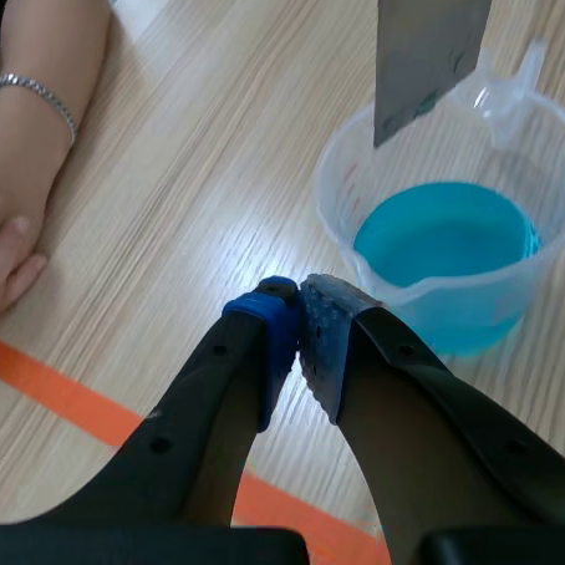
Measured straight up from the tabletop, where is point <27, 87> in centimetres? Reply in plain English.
Point <27, 87> is 5.3 centimeters above the tabletop.
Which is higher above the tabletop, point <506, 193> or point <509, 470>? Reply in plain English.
The one that's higher is point <509, 470>.
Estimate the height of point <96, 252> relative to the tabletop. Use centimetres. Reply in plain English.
Point <96, 252> is 0.0 centimeters above the tabletop.
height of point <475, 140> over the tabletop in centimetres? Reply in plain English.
Point <475, 140> is 5.7 centimeters above the tabletop.
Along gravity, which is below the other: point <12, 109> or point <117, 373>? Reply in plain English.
The one that's lower is point <117, 373>.
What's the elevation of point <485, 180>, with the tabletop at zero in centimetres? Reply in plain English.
Measured up from the tabletop, point <485, 180> is at 3.4 centimeters.
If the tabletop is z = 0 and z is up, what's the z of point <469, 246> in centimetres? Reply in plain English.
Point <469, 246> is 2.5 centimeters above the tabletop.
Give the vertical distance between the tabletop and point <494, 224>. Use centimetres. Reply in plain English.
Relative to the tabletop, the height of point <494, 224> is 2.9 centimeters.
